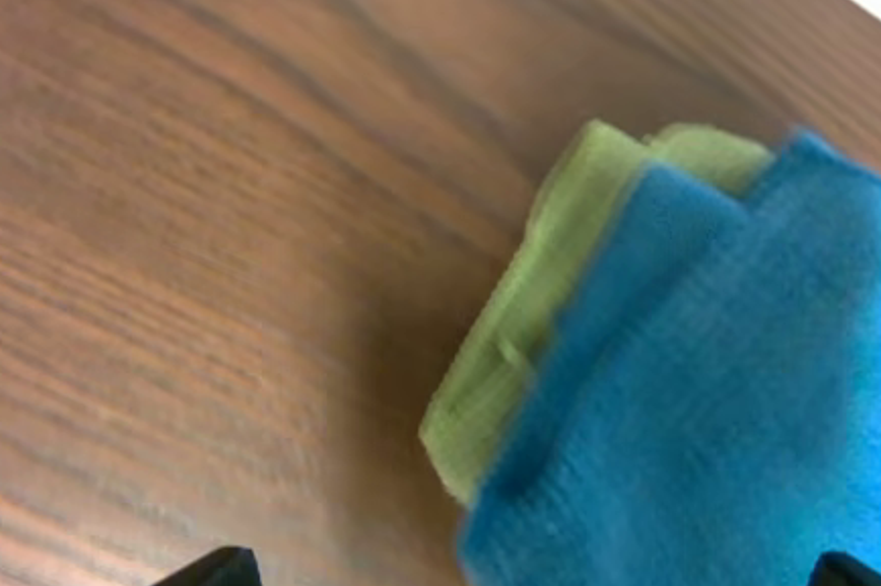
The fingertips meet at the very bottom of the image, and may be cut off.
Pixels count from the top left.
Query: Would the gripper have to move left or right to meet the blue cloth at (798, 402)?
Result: right
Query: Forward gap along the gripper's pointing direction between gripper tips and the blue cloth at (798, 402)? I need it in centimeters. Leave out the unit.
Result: 5.3
